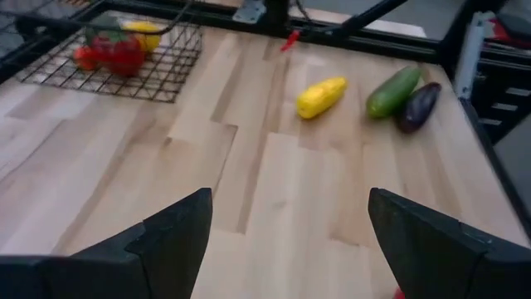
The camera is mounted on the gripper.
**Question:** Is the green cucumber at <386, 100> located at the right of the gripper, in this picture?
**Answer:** yes

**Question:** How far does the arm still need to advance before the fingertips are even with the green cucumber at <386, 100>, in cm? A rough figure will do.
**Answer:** 31

